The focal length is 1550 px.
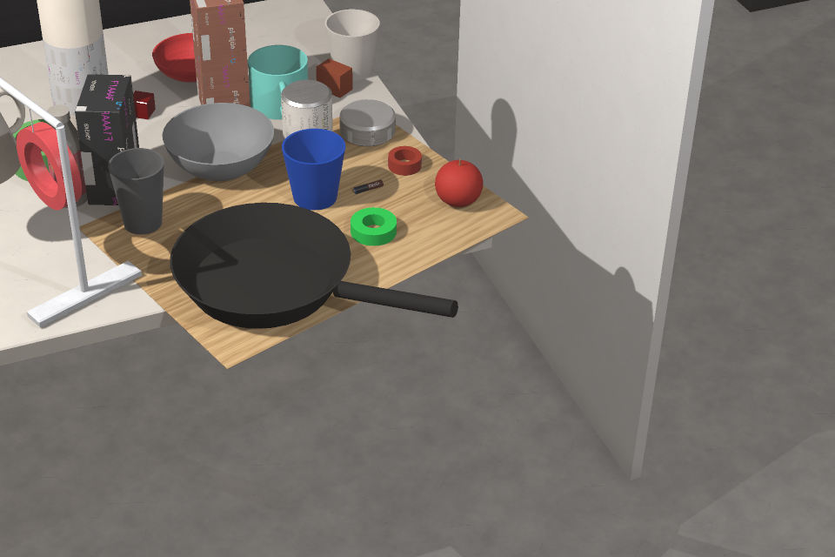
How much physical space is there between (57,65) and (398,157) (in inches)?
20.43

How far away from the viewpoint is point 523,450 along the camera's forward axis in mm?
2701

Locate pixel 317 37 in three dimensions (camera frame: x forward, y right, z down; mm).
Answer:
(2598, -168, -402)

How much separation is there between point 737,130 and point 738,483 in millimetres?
1100

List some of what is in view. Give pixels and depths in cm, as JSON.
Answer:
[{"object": "pan", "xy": [275, 267], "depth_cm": 211.3}, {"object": "battery", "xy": [368, 186], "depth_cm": 225.4}]

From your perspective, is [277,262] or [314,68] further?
[314,68]

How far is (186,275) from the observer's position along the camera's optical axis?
2.077 meters

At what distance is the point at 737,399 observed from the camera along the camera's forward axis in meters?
2.811

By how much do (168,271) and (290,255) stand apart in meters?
0.168

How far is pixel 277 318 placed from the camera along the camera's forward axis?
1.994 metres

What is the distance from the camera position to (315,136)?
222.8cm

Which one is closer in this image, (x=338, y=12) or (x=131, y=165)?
(x=131, y=165)

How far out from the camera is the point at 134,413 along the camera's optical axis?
275.4 centimetres

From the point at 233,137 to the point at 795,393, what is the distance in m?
1.161

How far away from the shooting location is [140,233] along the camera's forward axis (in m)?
2.169

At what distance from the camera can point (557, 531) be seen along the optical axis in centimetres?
255.8

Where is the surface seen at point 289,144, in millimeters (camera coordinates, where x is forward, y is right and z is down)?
(2210, -183, -191)

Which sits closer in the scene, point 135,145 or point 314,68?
point 135,145
